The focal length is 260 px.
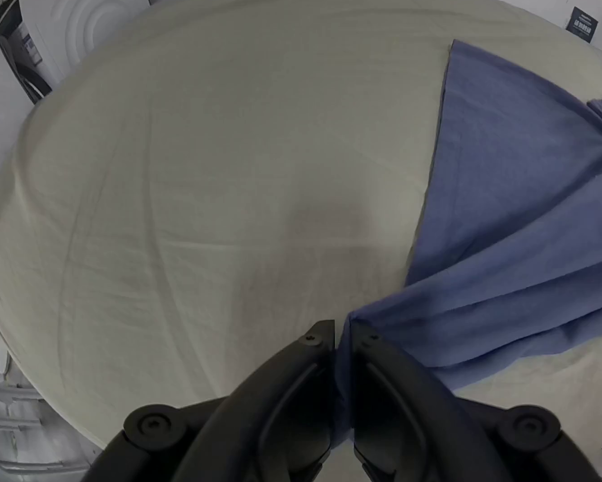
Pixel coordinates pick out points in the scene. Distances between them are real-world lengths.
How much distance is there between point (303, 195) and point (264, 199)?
0.027 meters

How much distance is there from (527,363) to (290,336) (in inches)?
6.16

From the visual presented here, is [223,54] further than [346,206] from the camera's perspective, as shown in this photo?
Yes

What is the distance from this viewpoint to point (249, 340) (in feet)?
0.457

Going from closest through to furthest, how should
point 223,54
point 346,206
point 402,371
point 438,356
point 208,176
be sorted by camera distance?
point 402,371 → point 438,356 → point 346,206 → point 208,176 → point 223,54

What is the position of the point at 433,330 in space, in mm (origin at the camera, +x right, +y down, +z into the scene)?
(71, 52, 125)

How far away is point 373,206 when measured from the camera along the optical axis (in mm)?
157

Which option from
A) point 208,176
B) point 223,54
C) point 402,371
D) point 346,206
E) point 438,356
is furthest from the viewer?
point 223,54

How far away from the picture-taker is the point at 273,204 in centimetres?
16.7

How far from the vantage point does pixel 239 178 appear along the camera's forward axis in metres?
0.179

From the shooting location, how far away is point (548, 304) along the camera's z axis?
0.366 feet

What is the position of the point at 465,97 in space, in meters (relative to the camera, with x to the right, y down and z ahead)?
(0.150, -0.132, 0.177)

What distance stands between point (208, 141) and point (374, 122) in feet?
0.456

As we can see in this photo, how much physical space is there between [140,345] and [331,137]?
202mm

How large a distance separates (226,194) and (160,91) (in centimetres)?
19.8

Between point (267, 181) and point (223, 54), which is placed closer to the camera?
point (267, 181)

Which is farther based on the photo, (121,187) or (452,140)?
(121,187)

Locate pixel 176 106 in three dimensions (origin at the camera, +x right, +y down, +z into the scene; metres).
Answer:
(-0.136, -0.134, 0.226)

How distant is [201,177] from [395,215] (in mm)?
144

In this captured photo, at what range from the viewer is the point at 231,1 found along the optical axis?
0.376 m

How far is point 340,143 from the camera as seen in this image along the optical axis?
179 mm

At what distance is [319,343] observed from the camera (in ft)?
0.304

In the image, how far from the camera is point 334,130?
184 mm
